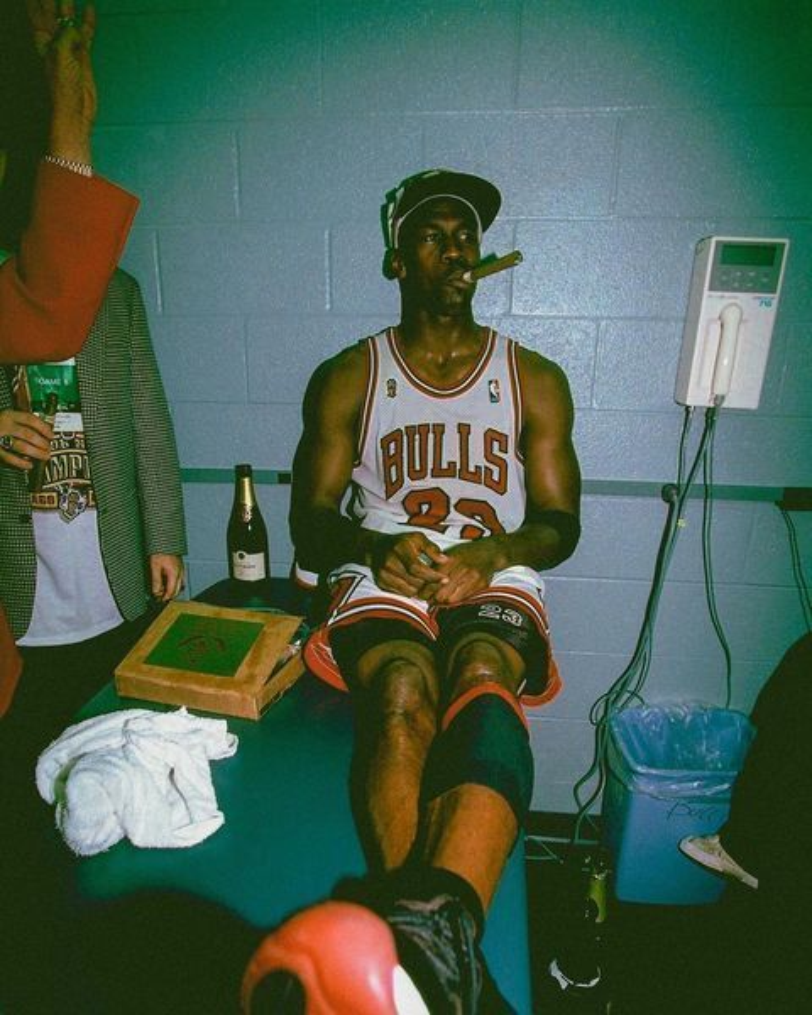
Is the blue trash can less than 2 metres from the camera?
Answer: Yes.
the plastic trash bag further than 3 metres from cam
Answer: No.
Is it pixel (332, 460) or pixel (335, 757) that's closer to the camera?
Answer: Pixel (335, 757).
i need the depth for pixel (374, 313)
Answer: 1.39 metres.
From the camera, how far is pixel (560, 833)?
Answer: 1.56 metres.
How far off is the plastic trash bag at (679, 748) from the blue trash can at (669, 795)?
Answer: 0.18 metres.
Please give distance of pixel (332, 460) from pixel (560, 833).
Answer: 0.95 metres.
